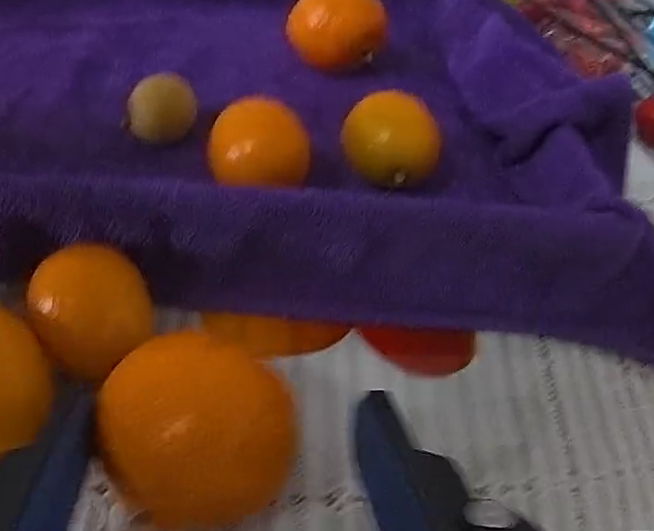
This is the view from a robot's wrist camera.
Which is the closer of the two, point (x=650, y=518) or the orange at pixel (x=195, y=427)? The orange at pixel (x=195, y=427).
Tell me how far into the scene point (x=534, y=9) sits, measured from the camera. Approximately 0.296 m.
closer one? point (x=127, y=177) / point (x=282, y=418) Point (x=282, y=418).
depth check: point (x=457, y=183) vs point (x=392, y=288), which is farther Point (x=457, y=183).
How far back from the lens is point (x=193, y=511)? Approximately 0.098 m.
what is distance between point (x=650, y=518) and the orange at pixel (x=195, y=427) Approximately 0.133 m.
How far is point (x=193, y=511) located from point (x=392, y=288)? Approximately 0.083 m.
